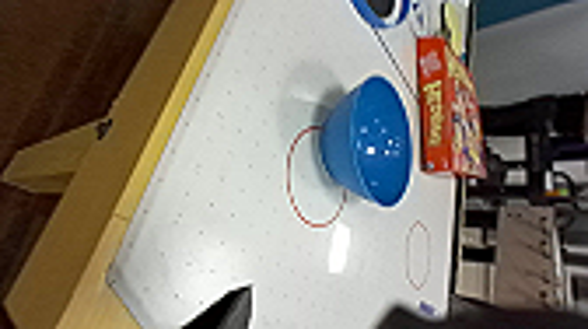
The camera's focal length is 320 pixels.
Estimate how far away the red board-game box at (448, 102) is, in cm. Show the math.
Physical size ≈ 26.7 cm
Opposite edges: (442, 41), (455, 174)
Apparent size = √((455 - 442)² + (174 - 41)²) = 134 px
Distance from the camera = focal length · physical size / apparent size = 320 · 26.7 / 134 = 63.8 cm
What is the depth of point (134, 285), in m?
0.23
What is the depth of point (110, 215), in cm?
20.8
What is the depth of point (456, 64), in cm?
69.3
